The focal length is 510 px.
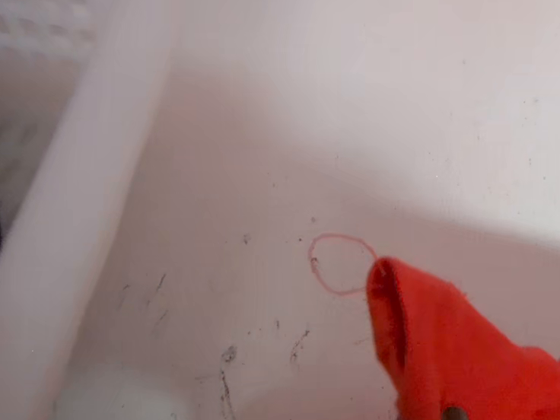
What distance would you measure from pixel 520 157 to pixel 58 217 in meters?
0.19

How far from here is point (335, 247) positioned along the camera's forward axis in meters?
0.21

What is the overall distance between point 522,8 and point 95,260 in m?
0.25

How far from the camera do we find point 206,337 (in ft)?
0.68

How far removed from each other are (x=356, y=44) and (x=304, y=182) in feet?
0.25

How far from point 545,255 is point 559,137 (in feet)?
0.20

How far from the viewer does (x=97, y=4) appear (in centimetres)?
19.1

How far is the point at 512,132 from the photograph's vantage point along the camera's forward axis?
22.9 cm

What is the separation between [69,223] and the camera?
10.7 centimetres

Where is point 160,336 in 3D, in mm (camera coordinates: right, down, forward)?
(-39, 42, 208)

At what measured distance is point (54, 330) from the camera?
0.10 meters

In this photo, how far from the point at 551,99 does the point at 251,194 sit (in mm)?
155

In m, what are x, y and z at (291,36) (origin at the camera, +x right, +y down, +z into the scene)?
(0.007, -0.080, 0.254)

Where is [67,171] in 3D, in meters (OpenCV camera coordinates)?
(-0.038, -0.008, 0.111)

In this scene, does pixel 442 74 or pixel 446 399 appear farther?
pixel 442 74

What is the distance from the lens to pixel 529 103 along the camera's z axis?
234 mm

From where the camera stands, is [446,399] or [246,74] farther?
[246,74]

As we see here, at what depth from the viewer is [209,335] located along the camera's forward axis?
0.677 feet

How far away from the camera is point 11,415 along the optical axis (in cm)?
9.6
